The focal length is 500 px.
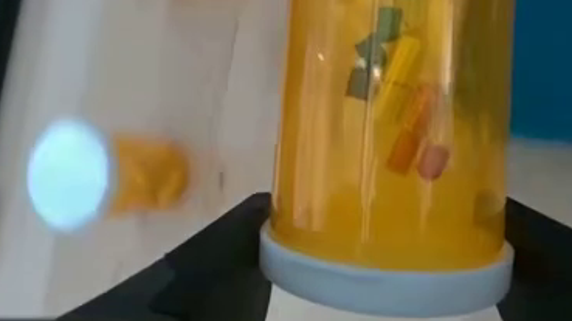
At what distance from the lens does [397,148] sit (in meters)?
0.074

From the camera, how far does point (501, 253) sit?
81 mm

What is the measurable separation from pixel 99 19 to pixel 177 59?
63 millimetres

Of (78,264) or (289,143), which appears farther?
(78,264)

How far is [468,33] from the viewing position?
7.5 centimetres

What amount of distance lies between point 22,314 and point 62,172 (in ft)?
0.464

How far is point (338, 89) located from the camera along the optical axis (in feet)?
0.252

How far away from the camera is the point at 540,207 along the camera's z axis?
0.695 ft

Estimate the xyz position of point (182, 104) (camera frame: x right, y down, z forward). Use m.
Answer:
(-0.057, -0.032, 0.285)

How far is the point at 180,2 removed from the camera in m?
0.289

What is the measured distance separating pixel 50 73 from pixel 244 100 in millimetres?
137

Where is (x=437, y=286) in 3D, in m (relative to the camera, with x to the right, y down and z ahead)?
(0.022, 0.018, 0.071)

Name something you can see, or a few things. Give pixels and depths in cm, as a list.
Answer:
- amber medicine bottle (394, 64): 7.4 cm

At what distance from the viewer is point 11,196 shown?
33.0 cm

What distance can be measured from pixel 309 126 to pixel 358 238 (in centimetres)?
1.9

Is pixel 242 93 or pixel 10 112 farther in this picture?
pixel 10 112

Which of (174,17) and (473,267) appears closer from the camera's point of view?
(473,267)

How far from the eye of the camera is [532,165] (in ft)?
0.700
